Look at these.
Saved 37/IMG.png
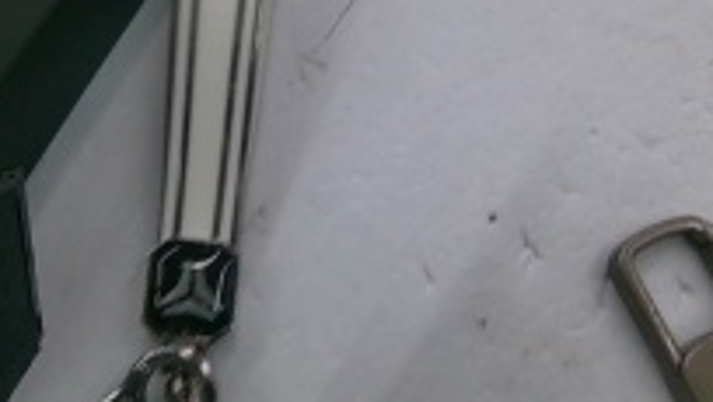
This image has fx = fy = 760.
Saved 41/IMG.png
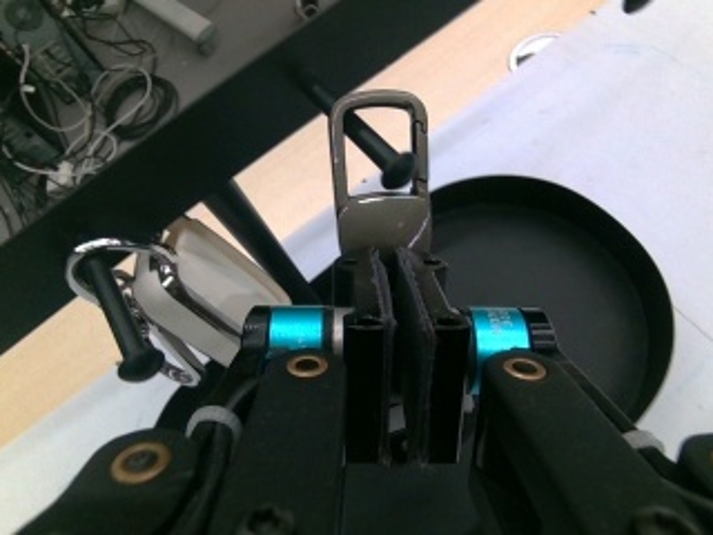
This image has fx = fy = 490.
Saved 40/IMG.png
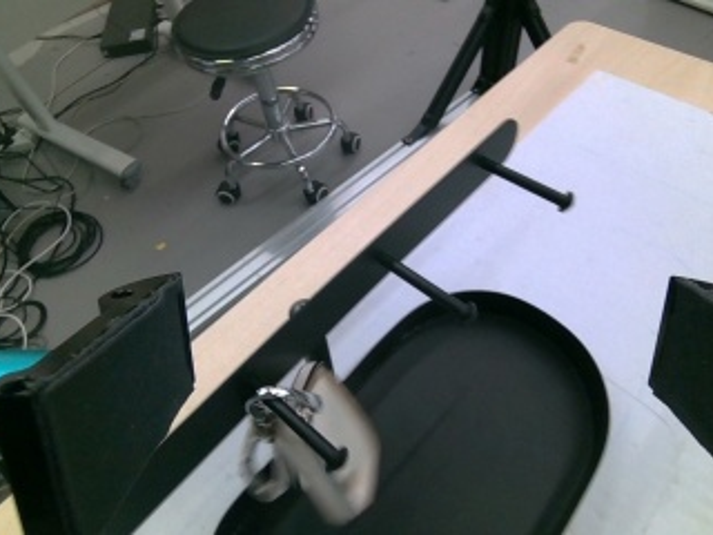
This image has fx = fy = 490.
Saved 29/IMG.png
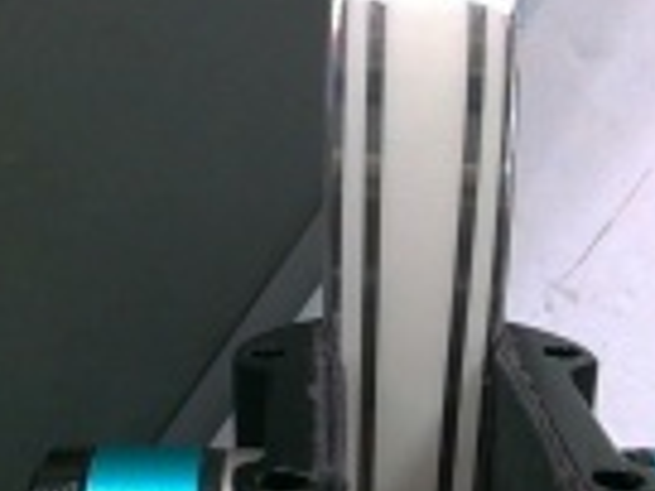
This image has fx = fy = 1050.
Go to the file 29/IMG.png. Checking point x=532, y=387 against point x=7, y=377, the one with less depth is point x=532, y=387.
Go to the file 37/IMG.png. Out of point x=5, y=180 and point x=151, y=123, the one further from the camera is point x=151, y=123.
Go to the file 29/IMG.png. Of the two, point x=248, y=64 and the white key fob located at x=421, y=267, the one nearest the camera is the white key fob located at x=421, y=267.
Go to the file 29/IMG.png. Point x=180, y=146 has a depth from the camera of 20 centimetres.
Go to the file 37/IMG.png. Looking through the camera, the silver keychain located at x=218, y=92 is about 14 centimetres away.
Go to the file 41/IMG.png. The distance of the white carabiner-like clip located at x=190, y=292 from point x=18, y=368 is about 30 centimetres.
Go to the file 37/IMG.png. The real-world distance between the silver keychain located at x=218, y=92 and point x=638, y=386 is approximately 9 centimetres.
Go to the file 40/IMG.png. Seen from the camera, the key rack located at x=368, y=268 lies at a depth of 18 centimetres.
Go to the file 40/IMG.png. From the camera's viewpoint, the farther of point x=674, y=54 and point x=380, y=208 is point x=674, y=54.
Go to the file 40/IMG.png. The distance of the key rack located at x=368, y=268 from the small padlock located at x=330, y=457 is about 7 centimetres.
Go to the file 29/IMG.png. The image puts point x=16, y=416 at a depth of 18 centimetres.
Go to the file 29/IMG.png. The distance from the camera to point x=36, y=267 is 19 centimetres.
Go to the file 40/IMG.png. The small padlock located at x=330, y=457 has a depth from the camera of 14 centimetres.
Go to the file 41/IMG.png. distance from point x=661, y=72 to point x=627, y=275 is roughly 15 centimetres
